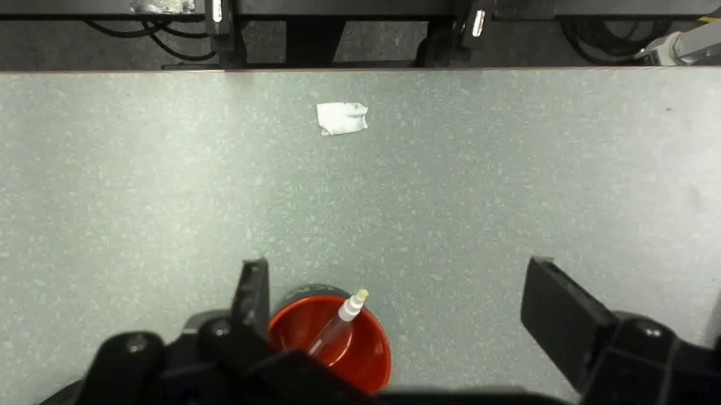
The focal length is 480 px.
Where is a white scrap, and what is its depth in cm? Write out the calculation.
Location: (341, 116)
Edge pixels: (318, 119), (364, 116)
Apparent span = sqrt((364 - 318)**2 + (119 - 116)**2) = 46 px
True span ~ 3.8 cm
Depth = focal length * true span / apparent span = 480 * 3.8 / 46 = 39.7 cm
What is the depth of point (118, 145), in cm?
39.0
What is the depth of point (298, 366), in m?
0.094
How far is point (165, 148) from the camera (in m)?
0.391
